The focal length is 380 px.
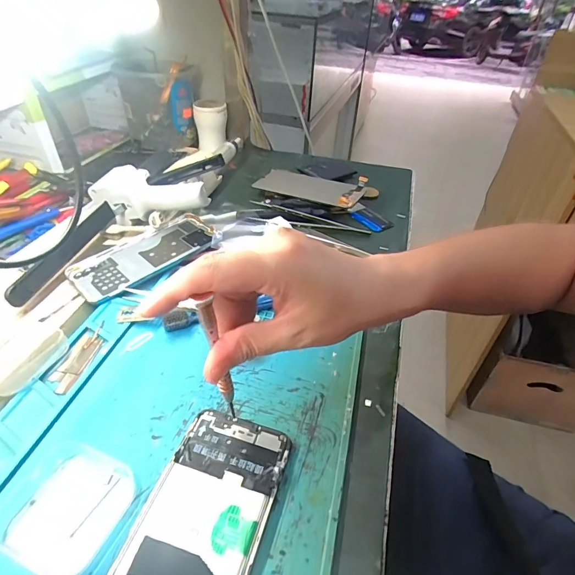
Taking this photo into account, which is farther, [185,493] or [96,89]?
[96,89]

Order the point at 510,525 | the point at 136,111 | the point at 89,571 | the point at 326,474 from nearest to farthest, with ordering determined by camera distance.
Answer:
1. the point at 89,571
2. the point at 326,474
3. the point at 510,525
4. the point at 136,111

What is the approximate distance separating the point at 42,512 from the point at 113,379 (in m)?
0.10

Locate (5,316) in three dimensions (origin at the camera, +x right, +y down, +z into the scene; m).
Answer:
(-0.267, 0.028, 0.358)

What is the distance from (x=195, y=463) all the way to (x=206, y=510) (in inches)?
1.20

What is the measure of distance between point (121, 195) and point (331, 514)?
1.288ft

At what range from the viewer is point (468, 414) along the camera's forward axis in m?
1.14

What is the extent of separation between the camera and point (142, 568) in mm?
202

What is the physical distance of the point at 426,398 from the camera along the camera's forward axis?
1148 mm

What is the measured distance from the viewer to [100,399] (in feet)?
0.95

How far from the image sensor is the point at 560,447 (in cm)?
107.6

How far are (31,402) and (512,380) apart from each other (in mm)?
1105

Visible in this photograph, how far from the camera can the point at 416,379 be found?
3.763 ft

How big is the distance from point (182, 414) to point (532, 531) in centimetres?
41.2

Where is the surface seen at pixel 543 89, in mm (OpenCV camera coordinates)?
(656, -507, 969)

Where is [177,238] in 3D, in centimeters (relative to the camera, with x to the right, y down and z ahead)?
(-12.8, -5.6, 44.0)

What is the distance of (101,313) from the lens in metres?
0.35

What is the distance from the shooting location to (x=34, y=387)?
29.1 centimetres

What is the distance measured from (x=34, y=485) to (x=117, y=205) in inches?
12.04

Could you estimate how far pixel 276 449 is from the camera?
257 mm

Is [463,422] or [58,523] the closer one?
[58,523]

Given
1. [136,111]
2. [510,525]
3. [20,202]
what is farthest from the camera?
[136,111]
